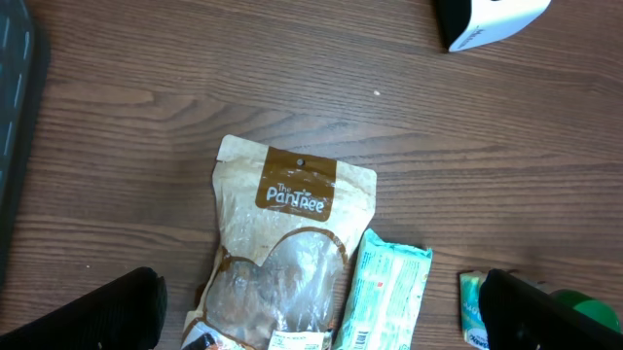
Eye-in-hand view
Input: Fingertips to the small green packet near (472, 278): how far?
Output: 0.302 m
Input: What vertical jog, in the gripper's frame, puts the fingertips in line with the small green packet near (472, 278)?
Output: 0.173 m down
